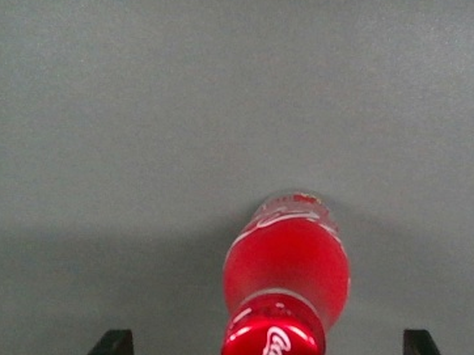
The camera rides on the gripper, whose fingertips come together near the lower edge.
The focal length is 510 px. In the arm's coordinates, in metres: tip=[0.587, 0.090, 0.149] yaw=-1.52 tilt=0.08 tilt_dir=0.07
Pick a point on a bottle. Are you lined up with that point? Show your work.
Bottle: pixel (286, 266)
Going straight down, the gripper lands at: (262, 342)
Offset right in the image ~ 0.008 m
Offset up in the image ~ 0.021 m
Image right, in the arm's axes = (cos(yaw), sin(yaw)) = (cos(-1.52), sin(-1.52)) = (0.051, -0.999)
Image up, in the arm's axes = (-sin(yaw), cos(yaw)) = (0.999, 0.051)
Move = offset right * image right + offset up * image up = 0.008 * (0.051, -0.999) + 0.021 * (0.999, 0.051) = (0.021, -0.007) m
Goal = tip + move = (0.587, 0.090) + (0.021, -0.007) = (0.608, 0.083) m
Length of the move = sqrt(0.021**2 + (-0.007)**2) = 0.022 m
Lined up (within 0.02 m)? 0.022 >= 0.02, so no
